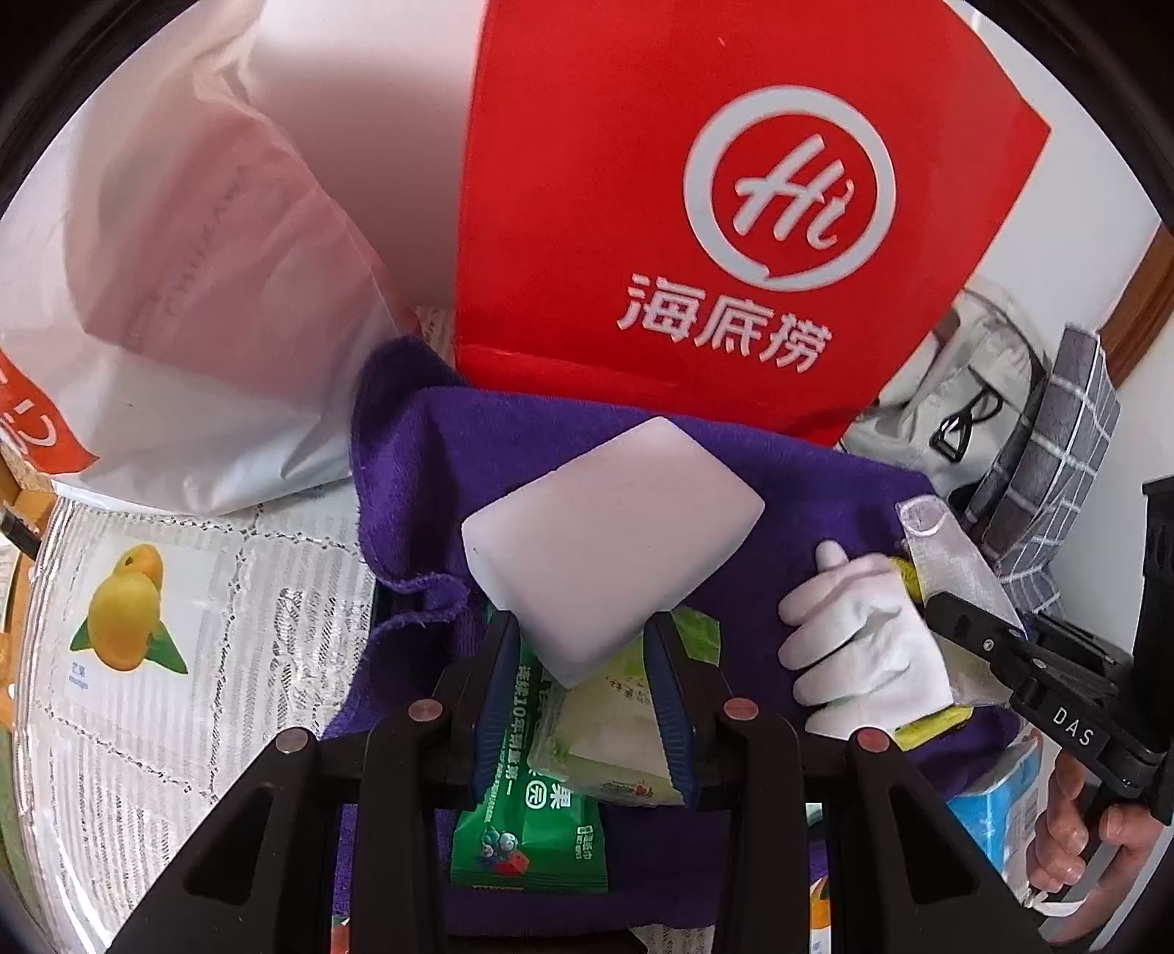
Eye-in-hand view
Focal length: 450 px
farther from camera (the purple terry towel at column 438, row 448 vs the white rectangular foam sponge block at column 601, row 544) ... the purple terry towel
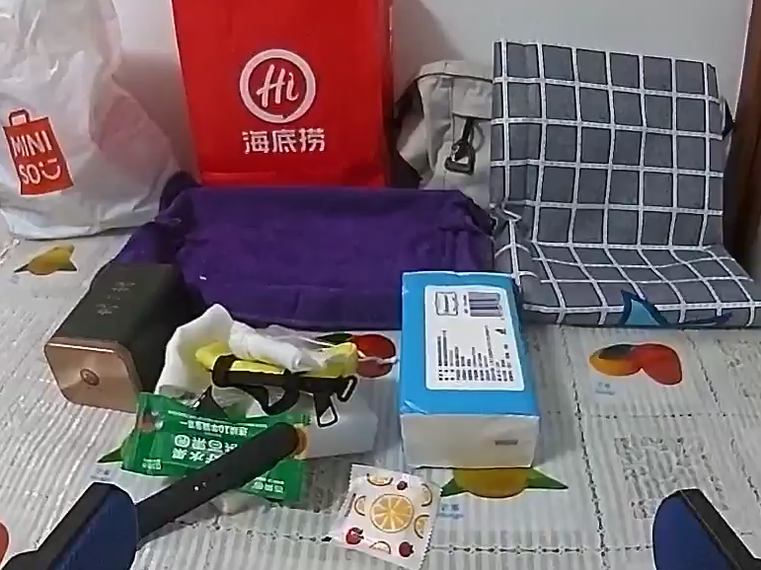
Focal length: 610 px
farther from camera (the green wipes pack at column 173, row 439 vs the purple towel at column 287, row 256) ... the purple towel
